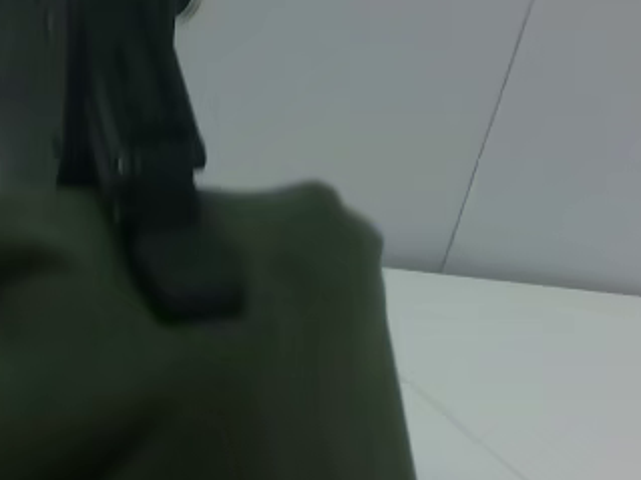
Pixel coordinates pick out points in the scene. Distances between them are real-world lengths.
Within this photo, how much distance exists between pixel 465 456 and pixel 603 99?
1.594 feet

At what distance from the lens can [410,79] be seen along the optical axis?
0.95 metres

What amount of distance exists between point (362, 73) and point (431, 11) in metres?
0.07

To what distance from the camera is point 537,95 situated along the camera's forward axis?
1.01 metres

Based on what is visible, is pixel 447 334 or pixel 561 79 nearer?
pixel 447 334

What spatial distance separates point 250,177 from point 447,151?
0.567ft

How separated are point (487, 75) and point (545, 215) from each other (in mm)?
150

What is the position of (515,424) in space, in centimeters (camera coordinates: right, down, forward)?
(11.2, 10.7, 71.5)

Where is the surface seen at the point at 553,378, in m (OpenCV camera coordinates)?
(0.154, 0.092, 0.823)

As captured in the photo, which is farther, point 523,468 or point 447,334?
point 447,334

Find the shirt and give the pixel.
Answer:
[83, 476]

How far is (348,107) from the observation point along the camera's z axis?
0.94 m

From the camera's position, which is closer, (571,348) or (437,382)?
(437,382)

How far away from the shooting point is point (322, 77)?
0.91 metres

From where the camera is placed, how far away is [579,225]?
3.554 ft

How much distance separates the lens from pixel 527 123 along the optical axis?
1.02 meters

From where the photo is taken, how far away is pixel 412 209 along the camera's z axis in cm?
99.7

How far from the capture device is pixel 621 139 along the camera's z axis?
1066 mm
